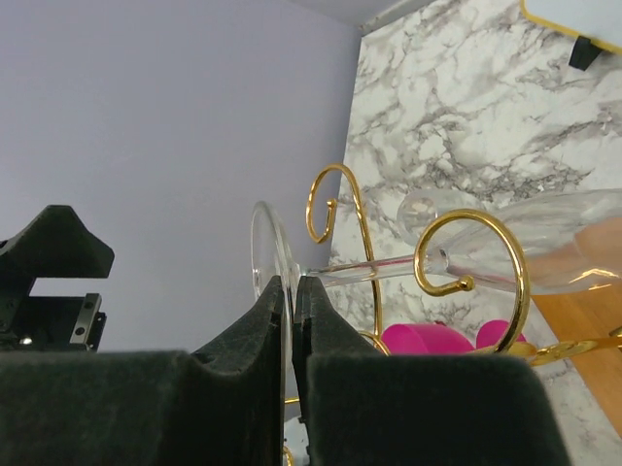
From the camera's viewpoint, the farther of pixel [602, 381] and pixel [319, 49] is pixel [319, 49].
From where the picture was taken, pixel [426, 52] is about 644mm away.
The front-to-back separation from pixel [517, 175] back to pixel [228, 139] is 291mm.
